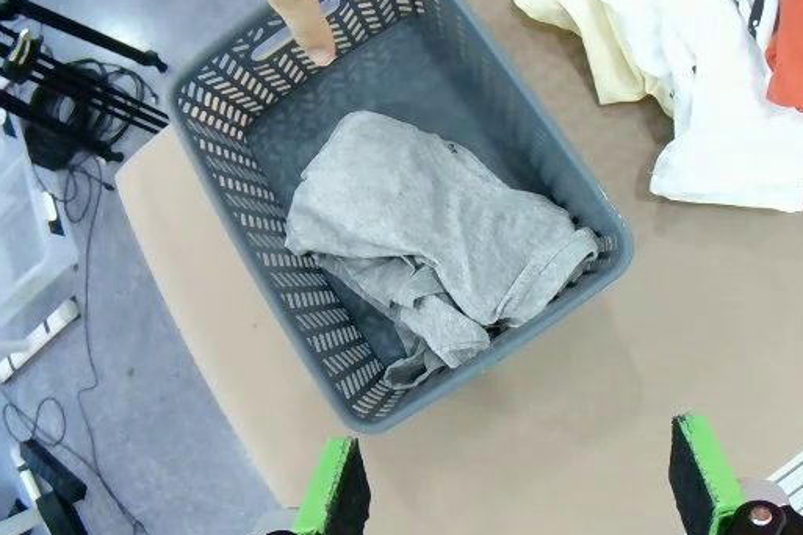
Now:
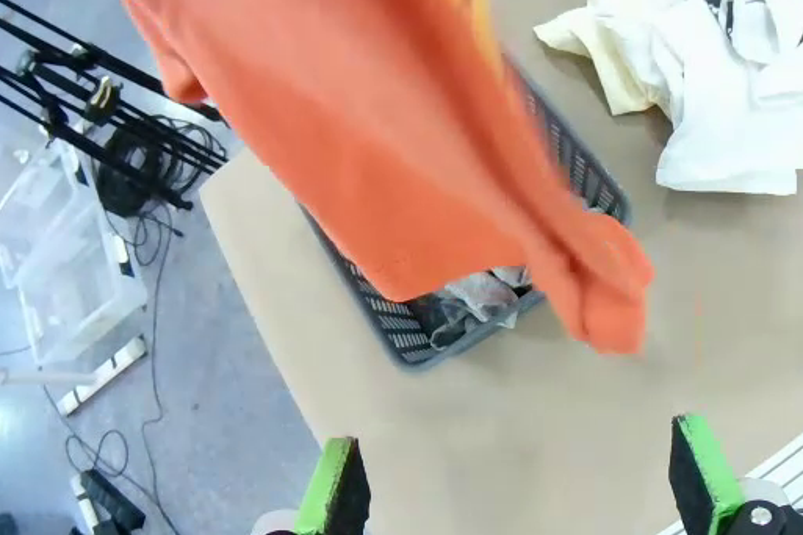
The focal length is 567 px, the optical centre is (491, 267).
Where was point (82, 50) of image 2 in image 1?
[1, 0]
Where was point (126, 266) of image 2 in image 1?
[55, 224]
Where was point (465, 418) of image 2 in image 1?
[423, 450]
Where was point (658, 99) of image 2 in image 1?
[656, 90]
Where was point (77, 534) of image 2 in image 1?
[21, 507]
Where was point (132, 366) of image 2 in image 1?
[65, 330]
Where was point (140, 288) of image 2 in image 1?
[70, 247]
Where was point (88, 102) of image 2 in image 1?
[6, 58]
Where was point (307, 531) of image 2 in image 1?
on the gripper
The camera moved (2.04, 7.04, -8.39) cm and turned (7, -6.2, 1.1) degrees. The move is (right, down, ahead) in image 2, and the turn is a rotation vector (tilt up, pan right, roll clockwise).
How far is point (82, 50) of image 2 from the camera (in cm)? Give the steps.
Same point in image 1: (1, 0)
Lens distortion: too large to triangulate
Estimated depth ≈ 96.9 cm
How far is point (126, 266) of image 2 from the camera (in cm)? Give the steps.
Same point in image 1: (55, 224)
Lens distortion: too large to triangulate
Estimated depth ≈ 154.1 cm
